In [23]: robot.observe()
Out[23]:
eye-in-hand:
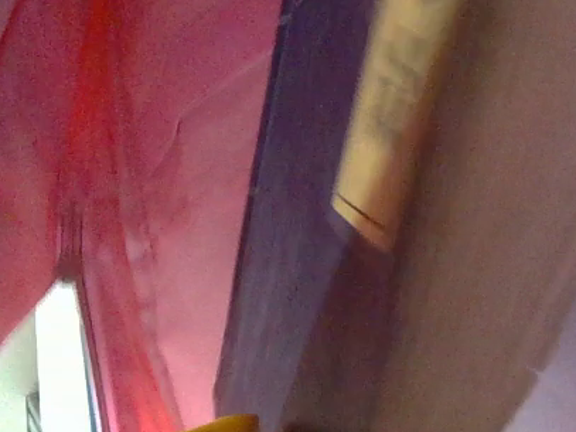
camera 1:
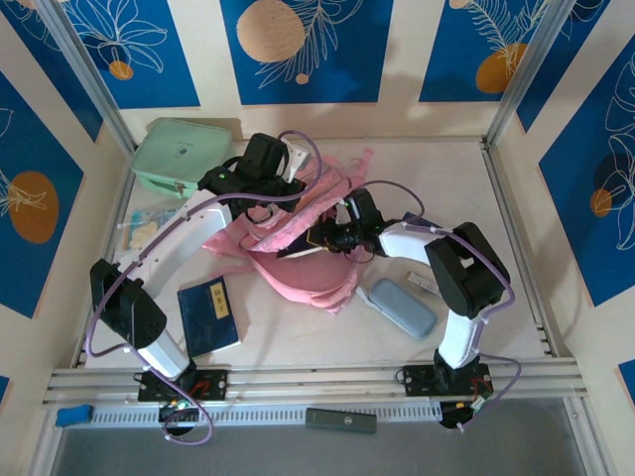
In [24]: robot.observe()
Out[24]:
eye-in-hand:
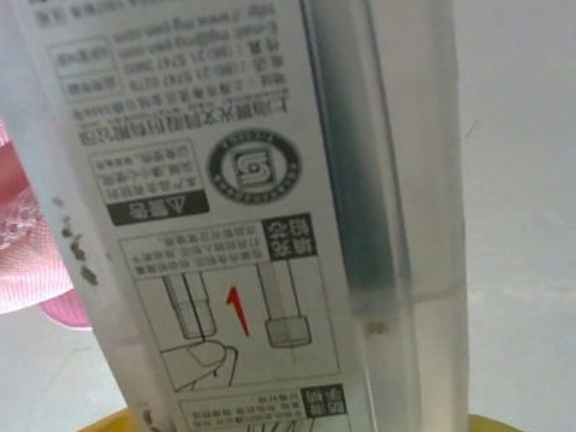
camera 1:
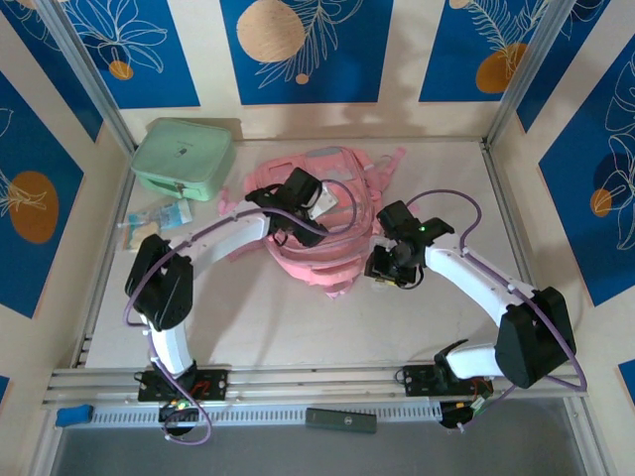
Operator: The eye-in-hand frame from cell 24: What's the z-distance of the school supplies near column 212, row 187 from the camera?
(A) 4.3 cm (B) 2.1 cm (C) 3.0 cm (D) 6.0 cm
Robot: (D) 6.0 cm
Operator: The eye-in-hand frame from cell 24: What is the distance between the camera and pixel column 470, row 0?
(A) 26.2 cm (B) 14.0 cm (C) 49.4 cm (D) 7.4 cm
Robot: (B) 14.0 cm
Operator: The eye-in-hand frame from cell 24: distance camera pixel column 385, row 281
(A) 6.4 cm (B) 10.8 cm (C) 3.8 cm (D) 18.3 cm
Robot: (A) 6.4 cm
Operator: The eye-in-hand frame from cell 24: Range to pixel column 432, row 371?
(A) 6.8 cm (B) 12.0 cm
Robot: (A) 6.8 cm
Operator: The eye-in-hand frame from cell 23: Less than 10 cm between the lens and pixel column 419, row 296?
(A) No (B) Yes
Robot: (B) Yes
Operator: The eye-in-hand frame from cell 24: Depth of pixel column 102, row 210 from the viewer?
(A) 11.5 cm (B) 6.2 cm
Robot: (B) 6.2 cm
